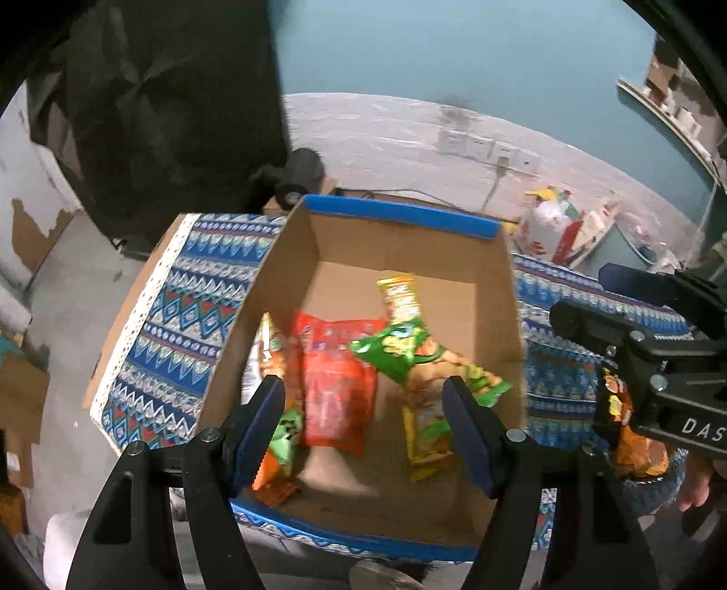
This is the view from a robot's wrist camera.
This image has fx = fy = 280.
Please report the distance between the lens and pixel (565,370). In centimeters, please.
Around 29.8 cm
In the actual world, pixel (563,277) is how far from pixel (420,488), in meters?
Around 0.365 m
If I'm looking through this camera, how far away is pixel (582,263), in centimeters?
Around 81.5 cm
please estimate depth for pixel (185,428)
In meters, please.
Around 0.252 m
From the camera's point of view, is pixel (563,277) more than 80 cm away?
No
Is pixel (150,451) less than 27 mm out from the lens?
No
